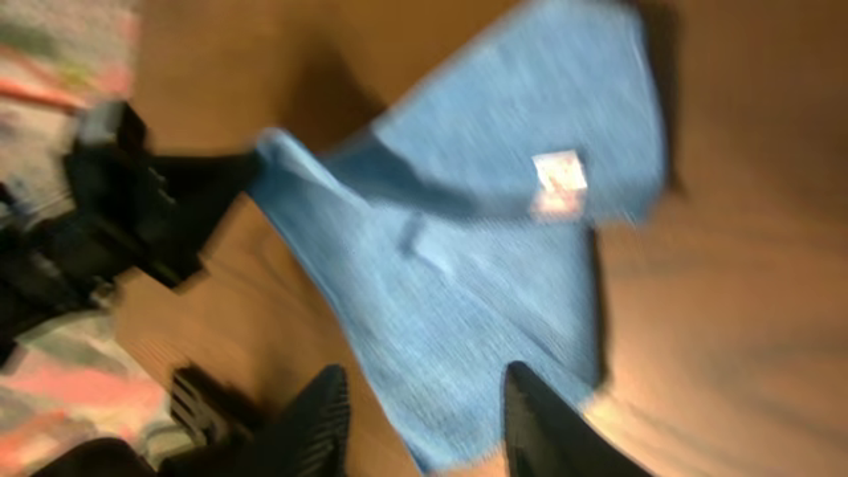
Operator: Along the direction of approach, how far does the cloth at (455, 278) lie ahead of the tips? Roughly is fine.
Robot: 16 cm in the pointing direction.
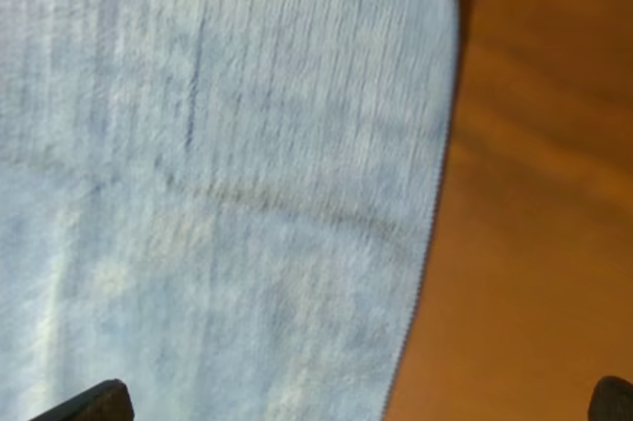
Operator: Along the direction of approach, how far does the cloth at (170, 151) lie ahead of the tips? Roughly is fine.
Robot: 16 cm in the pointing direction.
